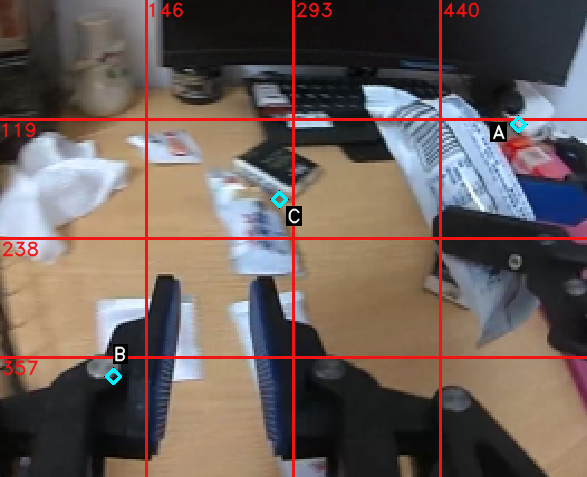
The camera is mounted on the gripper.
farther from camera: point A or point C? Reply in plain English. It would be point A.
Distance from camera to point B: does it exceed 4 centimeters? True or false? true
